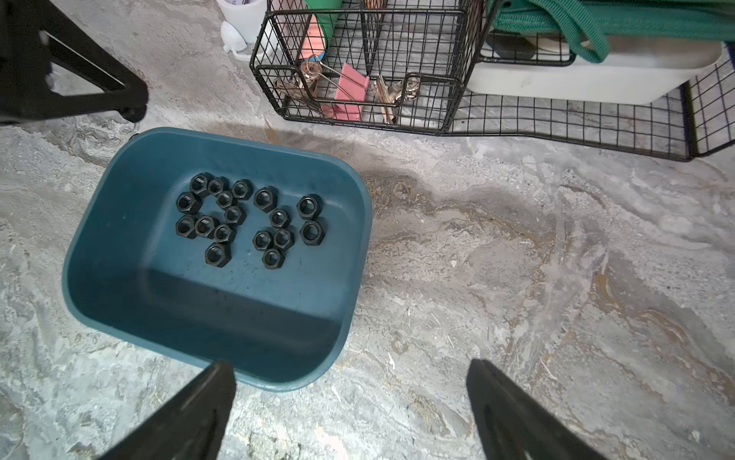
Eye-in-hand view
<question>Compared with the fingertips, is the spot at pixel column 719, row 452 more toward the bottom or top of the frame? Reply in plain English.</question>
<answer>The spot at pixel column 719, row 452 is nearer the bottom of the frame than the fingertips.</answer>
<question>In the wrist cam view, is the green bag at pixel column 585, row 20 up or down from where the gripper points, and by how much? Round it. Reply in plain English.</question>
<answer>For the arm to point straight at the green bag at pixel column 585, row 20, its up/down shift in the gripper's own frame is 12 cm up.</answer>
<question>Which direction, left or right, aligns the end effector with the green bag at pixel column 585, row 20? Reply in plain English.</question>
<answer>To grasp the green bag at pixel column 585, row 20, the jaws have to slide right.</answer>
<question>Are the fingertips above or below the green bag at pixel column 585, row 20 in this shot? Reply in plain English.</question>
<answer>In the shot, the fingertips are below the green bag at pixel column 585, row 20.</answer>
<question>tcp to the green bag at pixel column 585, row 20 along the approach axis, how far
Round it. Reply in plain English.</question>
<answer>Moving straight along its axis, the tool tip reaches the level of the green bag at pixel column 585, row 20 after 14 cm.</answer>
